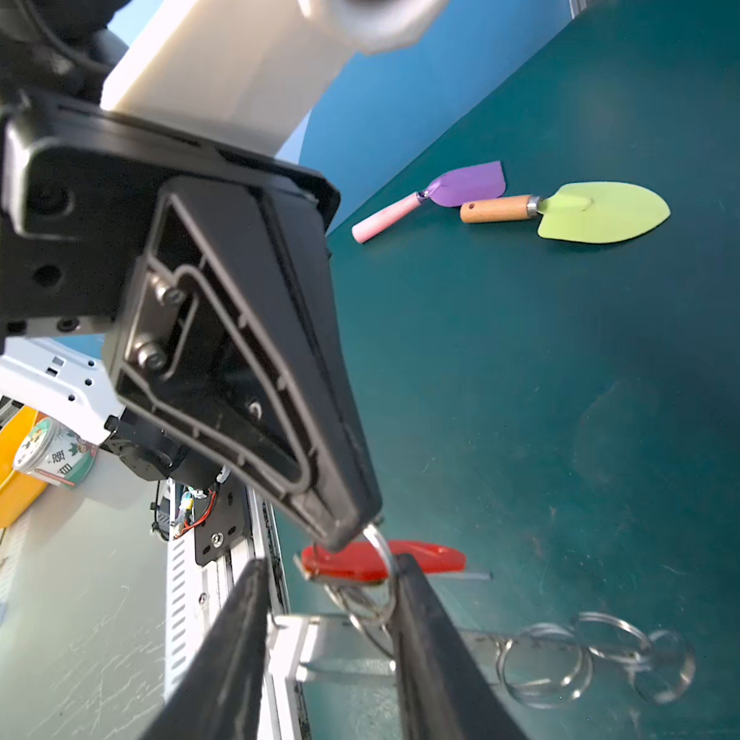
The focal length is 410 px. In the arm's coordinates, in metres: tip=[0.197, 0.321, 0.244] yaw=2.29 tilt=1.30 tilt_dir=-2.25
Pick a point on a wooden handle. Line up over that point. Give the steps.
Wooden handle: pixel (499, 211)
Spot straight below the gripper: (339, 585)
Gap right in the picture ≈ 0.097 m
Gap up in the picture ≈ 0.372 m
Picture right, in the arm's axes = (cos(yaw), sin(yaw)) = (cos(2.29), sin(2.29)) = (-0.659, 0.752)
Picture up, in the arm's axes = (-sin(yaw), cos(yaw)) = (-0.752, -0.659)
Move = gap right · picture right + gap up · picture up = 0.097 · (-0.659, 0.752) + 0.372 · (-0.752, -0.659) = (-0.344, -0.172) m
New position = tip + move = (0.197, 0.321) + (-0.344, -0.172) = (-0.147, 0.149) m
Length of the move = √((-0.344)² + (-0.172)²) = 0.385 m
Lined up to begin with (within 0.02 m)? 0.385 ≥ 0.02, so no
